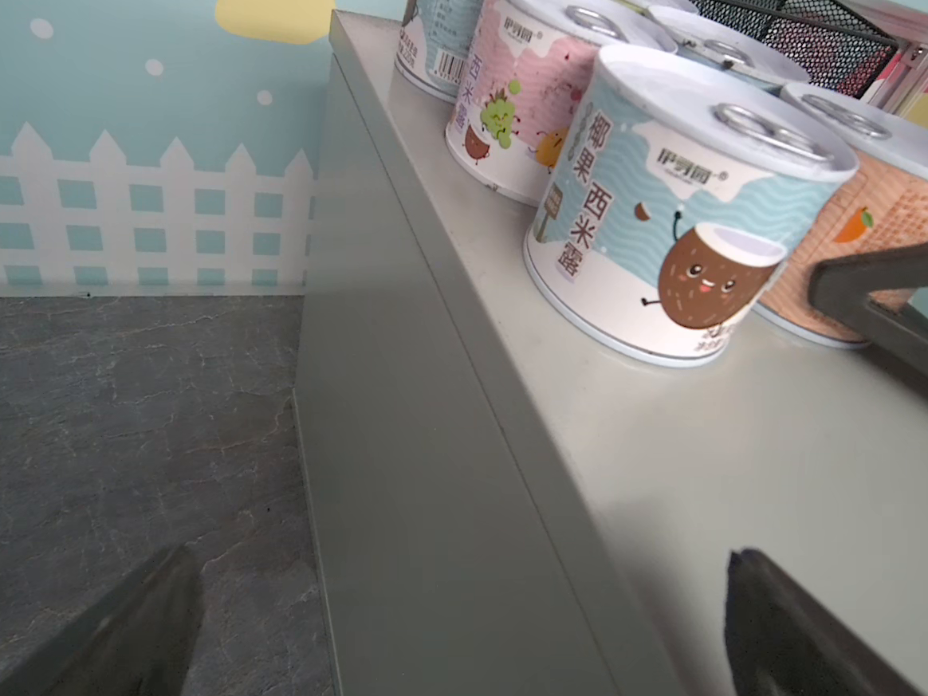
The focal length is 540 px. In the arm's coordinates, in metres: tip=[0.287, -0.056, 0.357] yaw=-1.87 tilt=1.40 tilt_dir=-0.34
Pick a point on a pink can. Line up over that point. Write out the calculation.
Pink can: pixel (546, 25)
Spot straight below the gripper: below the picture
Error right in the picture ≈ 0.016 m
Error up in the picture ≈ 0.142 m
Picture right, in the arm's axes = (cos(yaw), sin(yaw)) = (cos(-1.87), sin(-1.87)) = (-0.295, -0.956)
Picture up, in the arm's axes = (-sin(yaw), cos(yaw)) = (0.956, -0.295)
Move = error right × picture right + error up × picture up = 0.016 × (-0.295, -0.956) + 0.142 × (0.956, -0.295) = (0.131, -0.057) m
Goal = tip + move = (0.287, -0.056) + (0.131, -0.057) = (0.418, -0.113) m
Distance to move = √(0.131² + (-0.057)²) = 0.143 m
Lined up already (within 0.02 m)? 0.143 ≥ 0.02, so no
